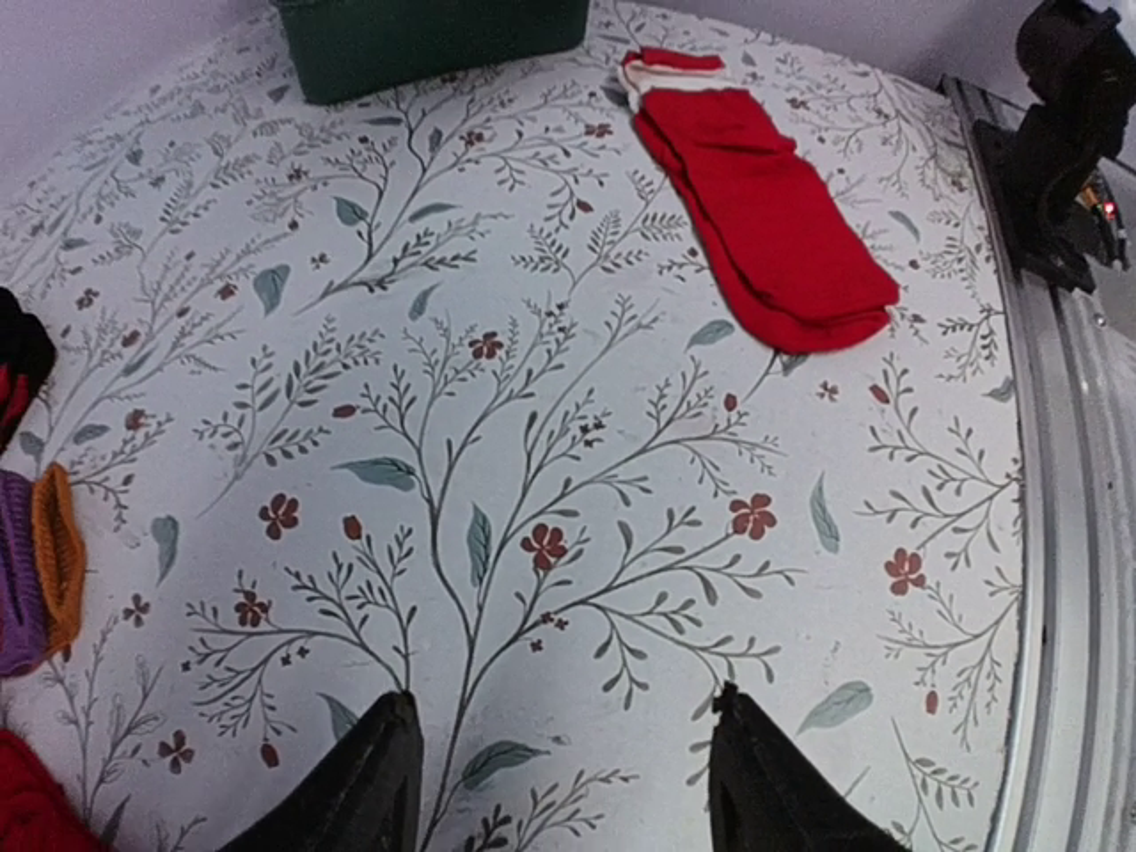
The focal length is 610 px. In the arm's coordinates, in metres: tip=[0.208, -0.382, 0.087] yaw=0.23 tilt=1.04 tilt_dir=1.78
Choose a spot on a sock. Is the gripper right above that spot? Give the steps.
Sock: pixel (803, 284)
Spot straight below the gripper: (556, 747)
Error right in the image ≈ 0.108 m
Error up in the image ≈ 0.182 m
Image right, in the arm's axes = (cos(yaw), sin(yaw)) = (cos(0.23), sin(0.23)) = (0.974, 0.228)
Image up, in the arm's axes = (-sin(yaw), cos(yaw)) = (-0.228, 0.974)
Move = error right · image right + error up · image up = 0.108 · (0.974, 0.228) + 0.182 · (-0.228, 0.974) = (0.064, 0.202) m
New position = tip + move = (0.208, -0.382) + (0.064, 0.202) = (0.272, -0.180) m
Length of the move = √(0.064² + 0.202²) = 0.212 m
Lined up (within 0.02 m)? 0.212 ≥ 0.02, so no
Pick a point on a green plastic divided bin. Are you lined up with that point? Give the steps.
Green plastic divided bin: pixel (357, 48)
Spot straight below the gripper: (556, 747)
Error right in the image ≈ -0.135 m
Error up in the image ≈ 0.373 m
Image right, in the arm's axes = (cos(yaw), sin(yaw)) = (cos(0.23), sin(0.23)) = (0.974, 0.228)
Image up, in the arm's axes = (-sin(yaw), cos(yaw)) = (-0.228, 0.974)
Move = error right · image right + error up · image up = -0.135 · (0.974, 0.228) + 0.373 · (-0.228, 0.974) = (-0.217, 0.333) m
New position = tip + move = (0.208, -0.382) + (-0.217, 0.333) = (-0.009, -0.049) m
Length of the move = √((-0.217)² + 0.333²) = 0.397 m
Lined up (within 0.02 m)? 0.397 ≥ 0.02, so no
